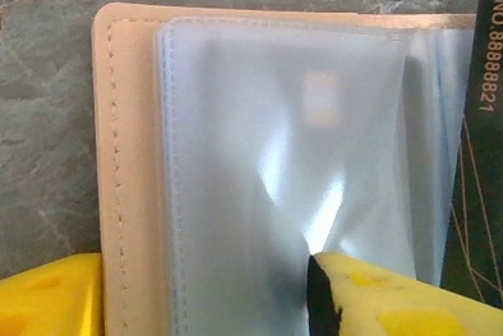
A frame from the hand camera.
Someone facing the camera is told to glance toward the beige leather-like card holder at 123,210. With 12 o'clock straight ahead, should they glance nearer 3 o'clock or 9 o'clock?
3 o'clock
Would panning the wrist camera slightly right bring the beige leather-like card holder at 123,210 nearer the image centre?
No
